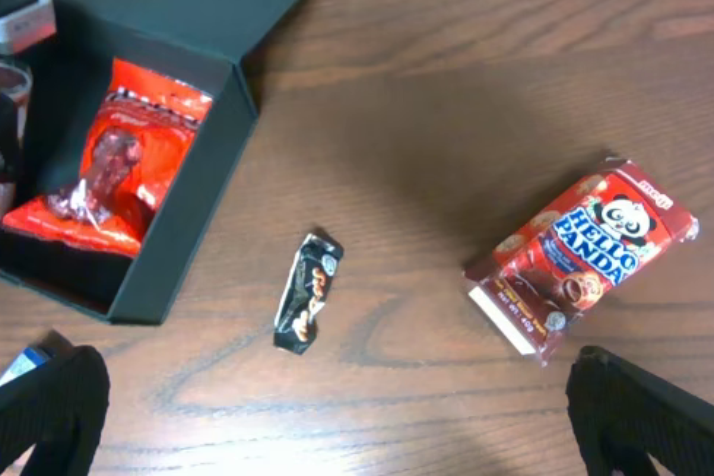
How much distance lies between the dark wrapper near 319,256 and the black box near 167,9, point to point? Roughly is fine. 0.20 meters
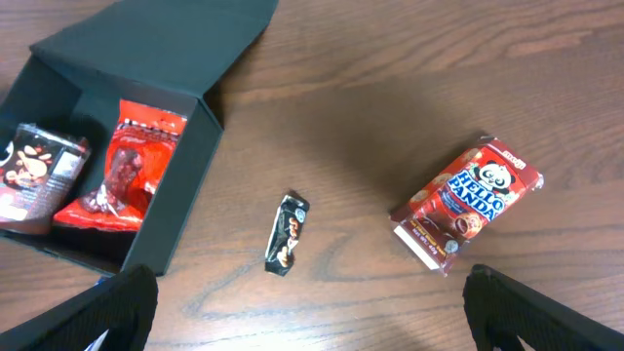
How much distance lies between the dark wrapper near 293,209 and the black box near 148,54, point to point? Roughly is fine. 0.23 meters
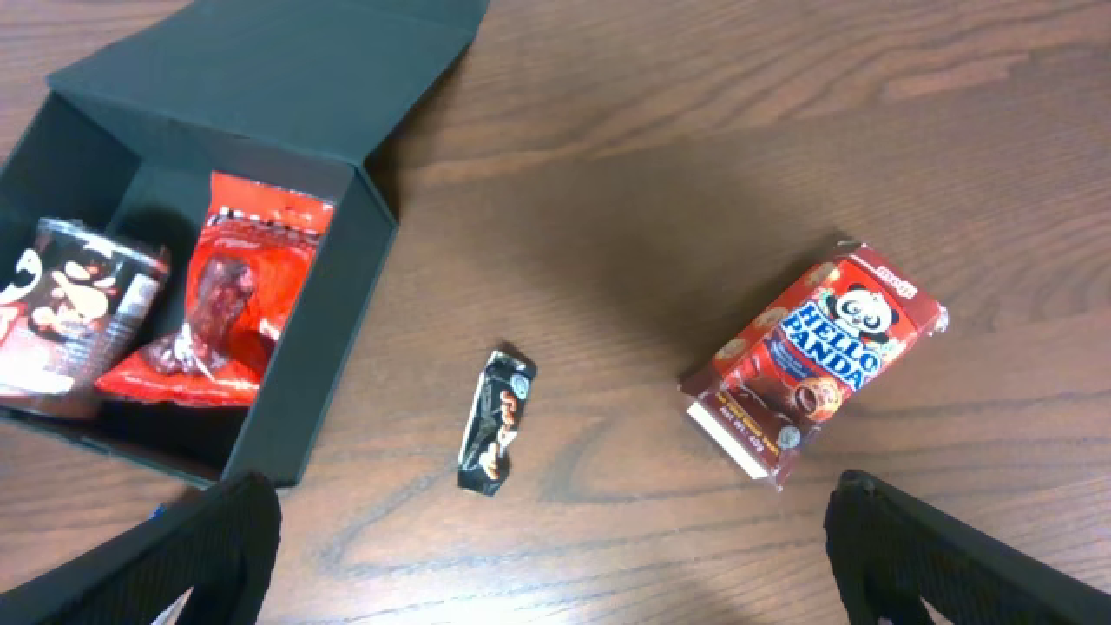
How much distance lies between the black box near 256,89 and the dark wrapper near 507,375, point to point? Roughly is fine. 0.23 meters
